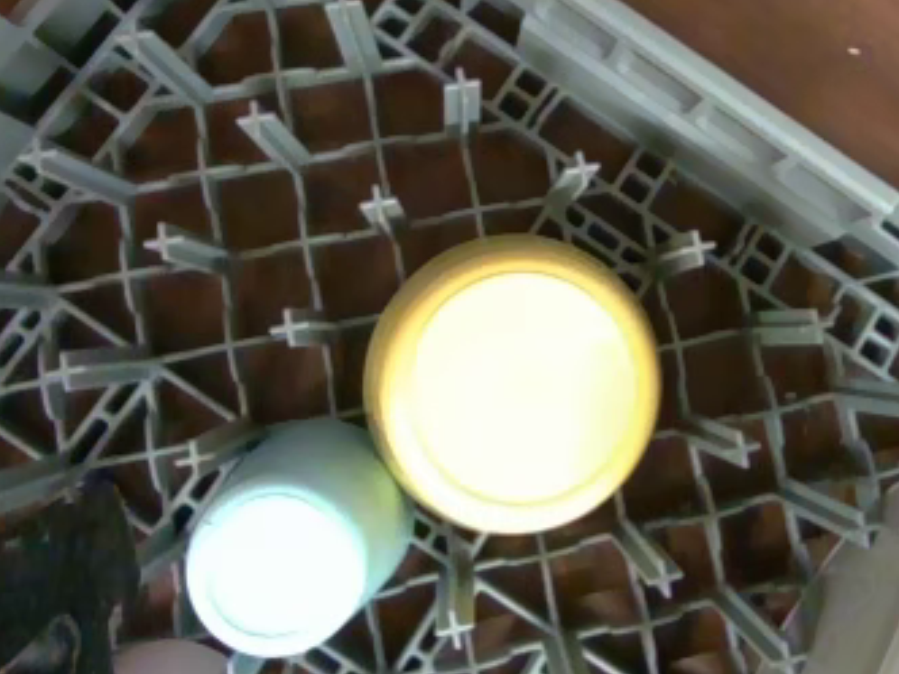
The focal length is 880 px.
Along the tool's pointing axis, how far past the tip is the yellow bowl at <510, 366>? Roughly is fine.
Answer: 19 cm
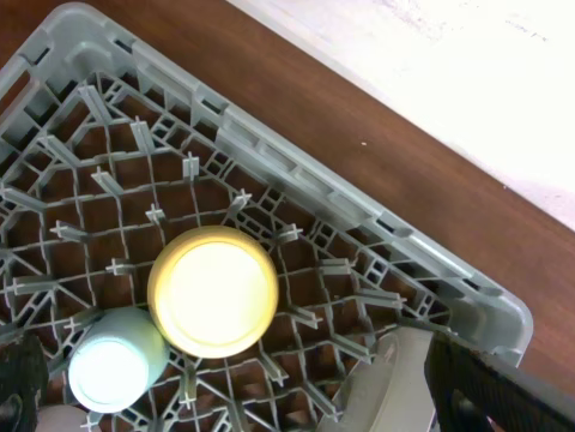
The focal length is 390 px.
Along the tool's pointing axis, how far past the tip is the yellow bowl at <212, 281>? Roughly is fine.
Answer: 19 cm
